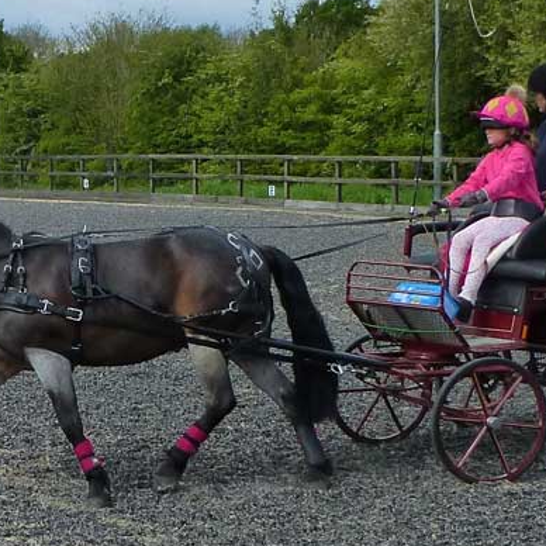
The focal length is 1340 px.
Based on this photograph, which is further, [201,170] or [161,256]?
[201,170]

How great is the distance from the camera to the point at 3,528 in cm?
561

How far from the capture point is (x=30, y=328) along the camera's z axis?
6127 millimetres

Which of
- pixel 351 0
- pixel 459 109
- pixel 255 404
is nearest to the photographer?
pixel 255 404

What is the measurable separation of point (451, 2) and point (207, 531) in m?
28.6

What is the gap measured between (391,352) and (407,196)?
2194 cm

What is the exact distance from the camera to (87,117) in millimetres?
43158

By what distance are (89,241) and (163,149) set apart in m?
33.7

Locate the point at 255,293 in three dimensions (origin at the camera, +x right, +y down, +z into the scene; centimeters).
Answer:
(-8, 10, 640)

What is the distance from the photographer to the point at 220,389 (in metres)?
6.24

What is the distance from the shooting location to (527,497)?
6.13 metres

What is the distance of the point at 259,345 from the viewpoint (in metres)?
6.36

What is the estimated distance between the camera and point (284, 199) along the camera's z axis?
31028mm

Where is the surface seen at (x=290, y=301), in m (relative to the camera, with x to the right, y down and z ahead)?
(0.09, 0.14, 6.66)

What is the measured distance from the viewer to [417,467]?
6750mm

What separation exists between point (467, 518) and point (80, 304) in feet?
6.51

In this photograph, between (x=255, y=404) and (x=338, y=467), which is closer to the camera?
(x=338, y=467)

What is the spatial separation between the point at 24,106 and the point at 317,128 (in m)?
14.1

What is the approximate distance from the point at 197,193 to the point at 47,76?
12.0 metres

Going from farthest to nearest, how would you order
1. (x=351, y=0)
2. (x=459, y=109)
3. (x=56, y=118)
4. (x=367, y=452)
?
(x=351, y=0), (x=56, y=118), (x=459, y=109), (x=367, y=452)

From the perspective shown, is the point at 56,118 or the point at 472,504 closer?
the point at 472,504

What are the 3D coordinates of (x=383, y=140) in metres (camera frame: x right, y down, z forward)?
(2.78, -3.35, 33.81)

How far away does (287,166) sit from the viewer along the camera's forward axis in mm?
32209
